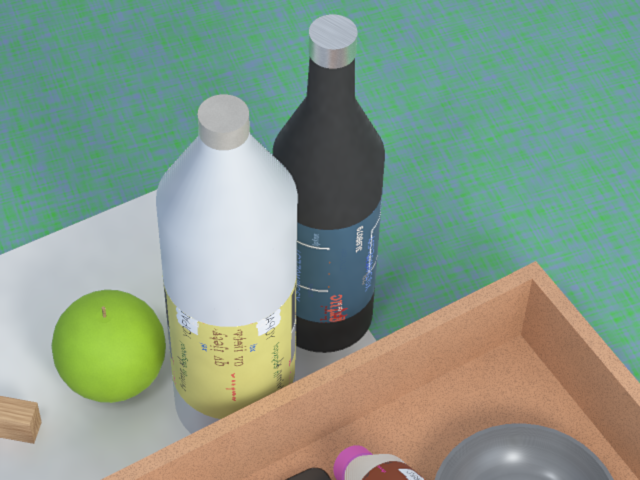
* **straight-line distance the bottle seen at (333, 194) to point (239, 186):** 119 millimeters
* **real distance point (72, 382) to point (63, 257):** 148 millimeters
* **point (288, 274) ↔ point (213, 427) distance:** 127 millimeters
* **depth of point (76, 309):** 1176 millimeters
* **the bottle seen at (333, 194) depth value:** 1093 millimeters
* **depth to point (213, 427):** 1113 millimeters
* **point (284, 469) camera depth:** 1177 millimeters
